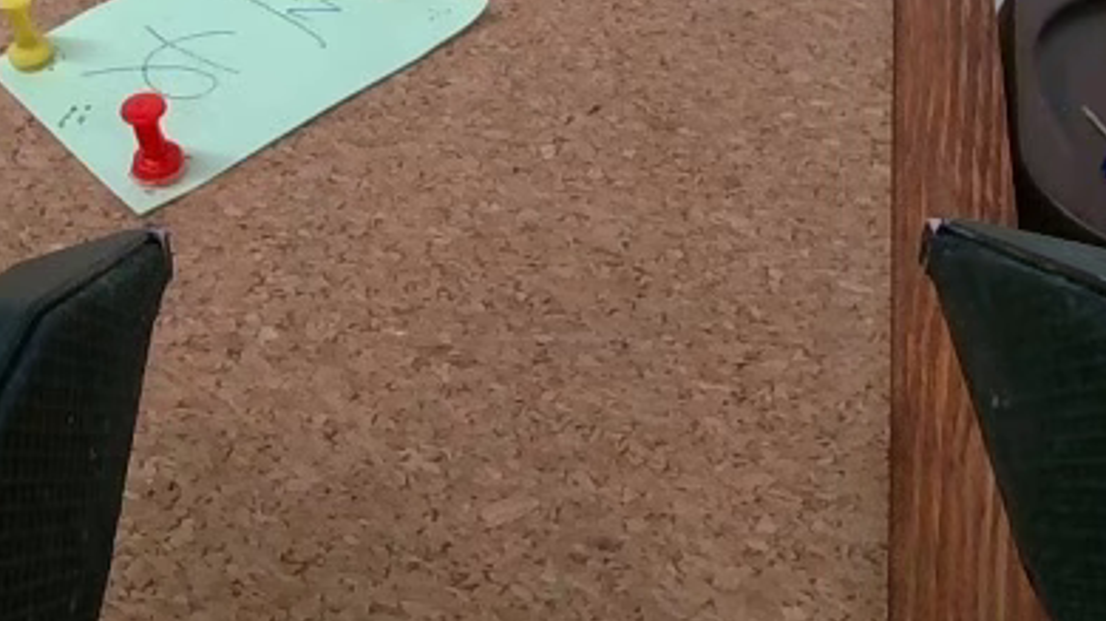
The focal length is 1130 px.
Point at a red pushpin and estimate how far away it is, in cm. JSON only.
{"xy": [157, 163], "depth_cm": 17.2}
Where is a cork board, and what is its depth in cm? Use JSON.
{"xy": [517, 460], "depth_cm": 13.8}
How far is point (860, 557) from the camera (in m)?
0.129
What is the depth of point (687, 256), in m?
0.163
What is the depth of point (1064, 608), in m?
0.081
